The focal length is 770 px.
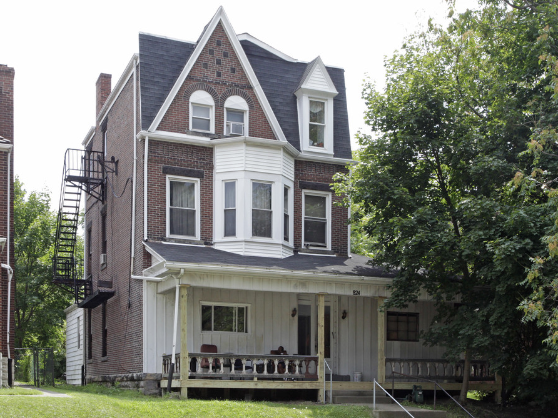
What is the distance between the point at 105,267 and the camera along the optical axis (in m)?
27.6

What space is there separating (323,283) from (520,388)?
5814 mm

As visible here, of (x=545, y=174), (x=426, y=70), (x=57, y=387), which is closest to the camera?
(x=545, y=174)

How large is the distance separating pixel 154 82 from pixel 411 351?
11934mm

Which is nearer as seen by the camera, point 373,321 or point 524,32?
point 524,32

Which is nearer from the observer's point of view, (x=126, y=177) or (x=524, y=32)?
(x=524, y=32)

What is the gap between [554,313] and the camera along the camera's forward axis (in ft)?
50.4

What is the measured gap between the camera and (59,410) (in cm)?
1490

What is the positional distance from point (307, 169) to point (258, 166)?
237 centimetres

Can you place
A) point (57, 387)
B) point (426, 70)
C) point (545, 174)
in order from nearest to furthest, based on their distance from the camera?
1. point (545, 174)
2. point (426, 70)
3. point (57, 387)

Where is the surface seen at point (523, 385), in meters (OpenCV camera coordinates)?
(6.30, 4.56, 19.85)

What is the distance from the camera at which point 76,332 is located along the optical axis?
31.9 m

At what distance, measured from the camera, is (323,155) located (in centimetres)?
2550

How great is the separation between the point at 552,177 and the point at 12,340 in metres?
16.2

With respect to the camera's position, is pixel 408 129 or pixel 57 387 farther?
pixel 57 387

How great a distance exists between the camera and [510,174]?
19788 millimetres

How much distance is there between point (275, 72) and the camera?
26462 millimetres

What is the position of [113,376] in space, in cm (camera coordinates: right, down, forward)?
(-527, 534, 2434)

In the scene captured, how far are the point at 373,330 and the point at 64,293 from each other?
22992mm

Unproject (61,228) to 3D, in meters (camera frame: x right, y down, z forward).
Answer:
(-8.37, 0.77, 29.36)

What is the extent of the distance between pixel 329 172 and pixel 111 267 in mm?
8237

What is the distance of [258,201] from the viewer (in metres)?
23.6

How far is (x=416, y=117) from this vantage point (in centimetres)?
2135
